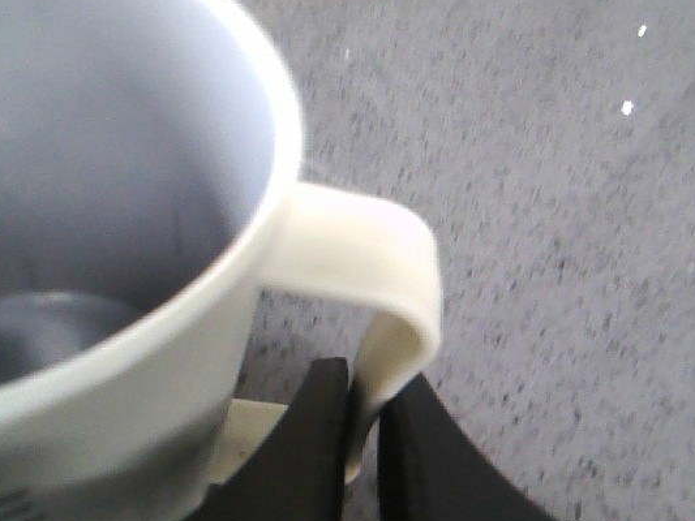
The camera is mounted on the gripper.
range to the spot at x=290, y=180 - 0.08 m
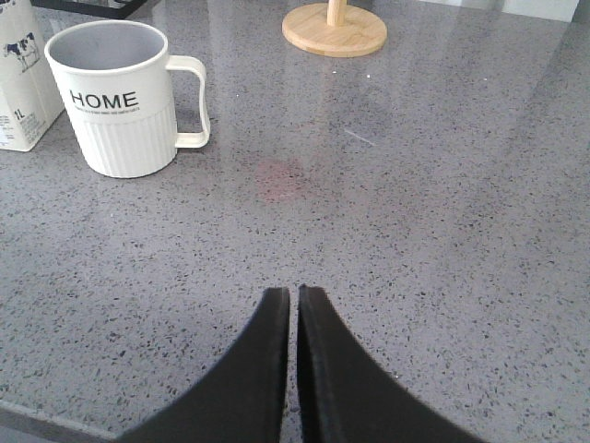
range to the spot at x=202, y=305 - 0.29 m
